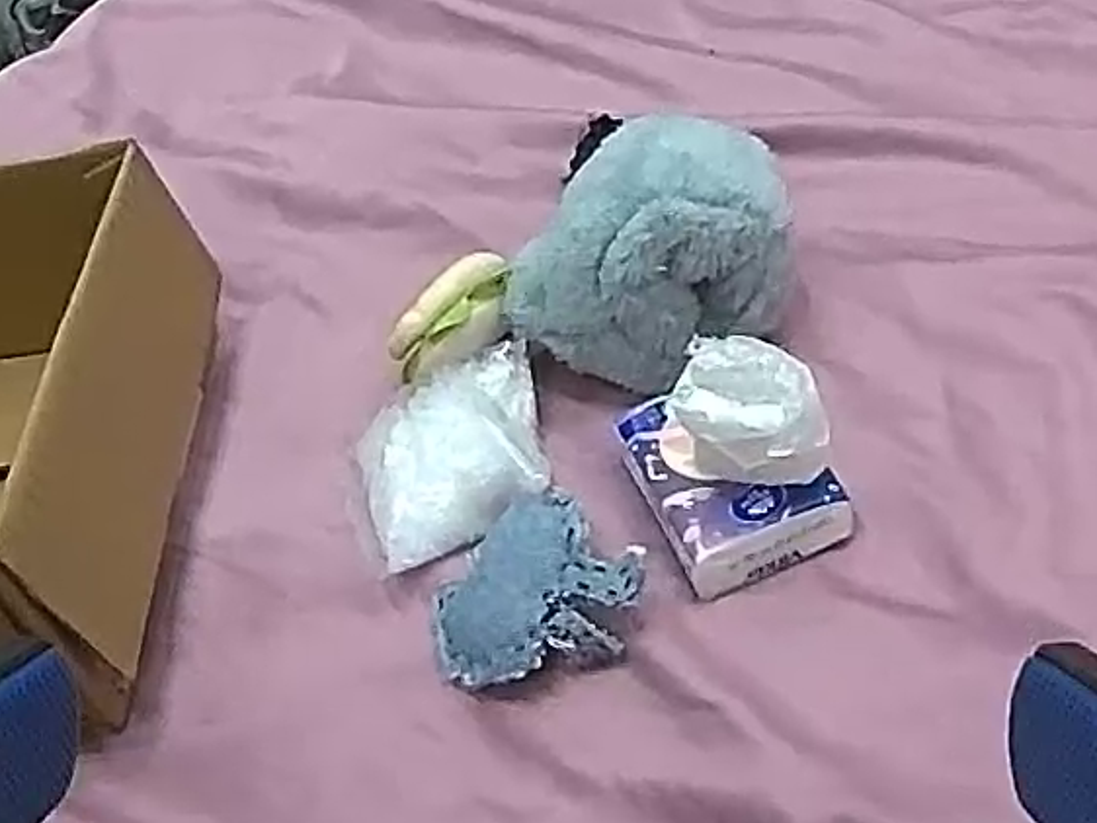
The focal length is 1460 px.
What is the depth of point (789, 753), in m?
0.378
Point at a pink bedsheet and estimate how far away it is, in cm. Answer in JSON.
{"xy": [1084, 108], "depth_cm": 55.4}
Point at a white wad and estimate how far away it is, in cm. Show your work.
Pixel: (752, 404)
Edges: (664, 410), (824, 410)
Size in pixels = 824 - 664 = 160 px
True size ≈ 4.5 cm
Distance from the camera = focal length * true size / size in pixels = 1460 * 4.5 / 160 = 41.1 cm
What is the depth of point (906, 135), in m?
0.552
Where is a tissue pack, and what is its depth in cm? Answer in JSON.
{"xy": [742, 527], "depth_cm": 41.5}
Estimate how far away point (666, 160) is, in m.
0.458
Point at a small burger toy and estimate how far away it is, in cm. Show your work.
Pixel: (453, 307)
Edges: (396, 378), (509, 265)
Size in pixels = sqrt((509 - 396)^2 + (378 - 265)^2) = 160 px
True size ≈ 5.5 cm
Distance from the camera = focal length * true size / size in pixels = 1460 * 5.5 / 160 = 50.2 cm
